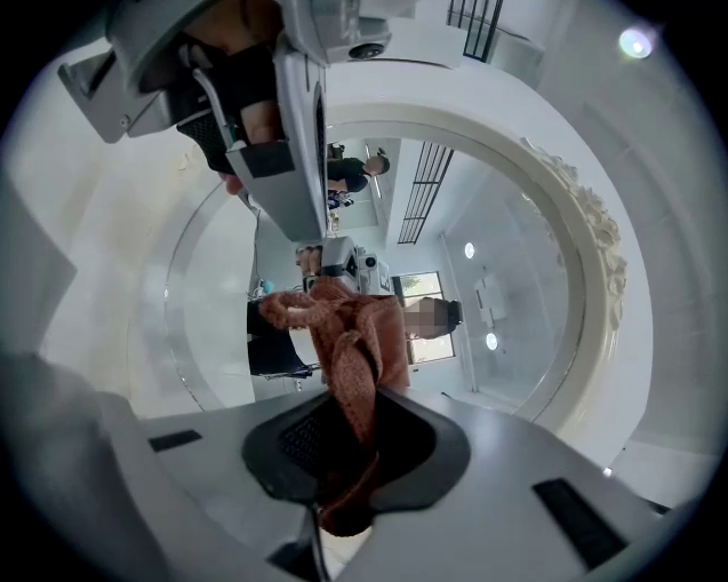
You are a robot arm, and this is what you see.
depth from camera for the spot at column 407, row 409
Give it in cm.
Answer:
~6.2 centimeters.
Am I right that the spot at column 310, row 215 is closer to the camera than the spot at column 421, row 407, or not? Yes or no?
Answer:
No.
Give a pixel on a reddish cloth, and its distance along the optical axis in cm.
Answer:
column 354, row 342, 9.1 centimeters
